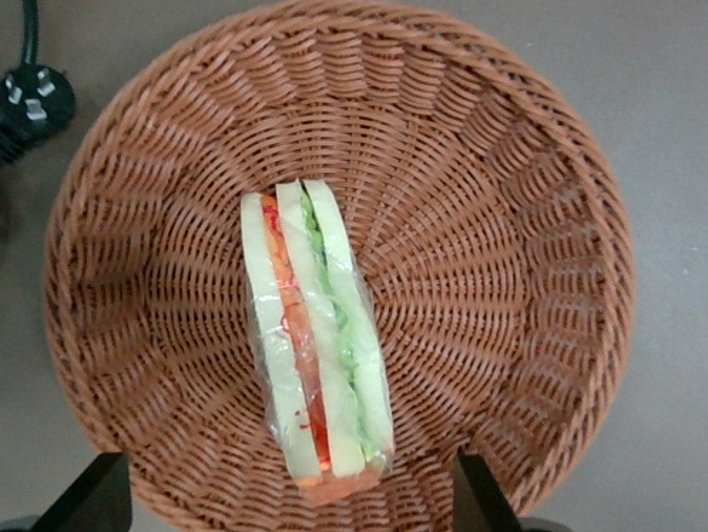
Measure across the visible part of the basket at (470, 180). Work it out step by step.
Actual span ≈ 28.6 cm
Opposite edges: (45, 270), (631, 303)
Span in the image = √((631 - 45)² + (303 - 270)²) = 587 px
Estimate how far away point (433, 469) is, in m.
0.32
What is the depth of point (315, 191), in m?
0.28
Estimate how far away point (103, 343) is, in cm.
29.5
